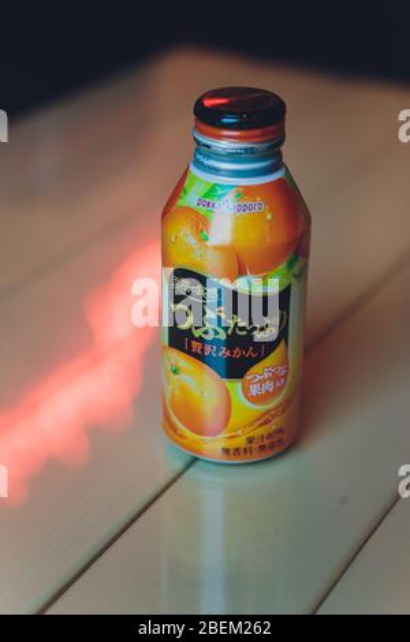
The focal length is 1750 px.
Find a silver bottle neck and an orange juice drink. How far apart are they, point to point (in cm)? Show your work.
Silver bottle neck: at (237, 157), depth: about 75.5 cm
Orange juice drink: at (235, 284), depth: about 77.6 cm
Difference across the image: about 5.4 cm
Depth difference = 77.6 - 75.5 = 2.1 cm
Total distance = sqrt(difference across the image^2 + depth difference^2) = sqrt(5.4^2 + 2.1^2) = 5.8 cm
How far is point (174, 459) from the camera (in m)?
0.838
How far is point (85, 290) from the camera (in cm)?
98.0
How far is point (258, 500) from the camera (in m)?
0.812
